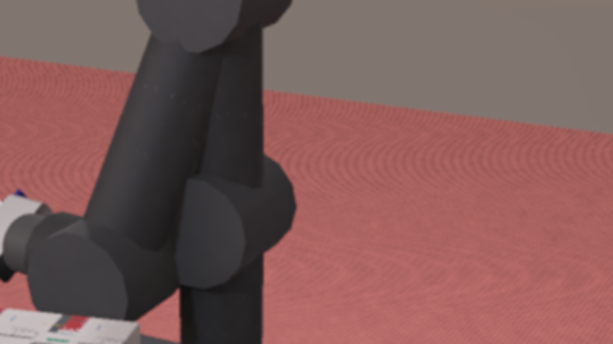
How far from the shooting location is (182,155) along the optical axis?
0.998 m

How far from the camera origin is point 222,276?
1.023 meters

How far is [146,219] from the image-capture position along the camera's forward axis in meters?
0.996

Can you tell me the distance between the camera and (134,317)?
100.1 cm

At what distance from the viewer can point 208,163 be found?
3.346 ft

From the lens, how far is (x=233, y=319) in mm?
1061

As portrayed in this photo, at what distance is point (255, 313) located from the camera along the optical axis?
1.077 metres

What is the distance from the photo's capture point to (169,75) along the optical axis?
98.4 centimetres
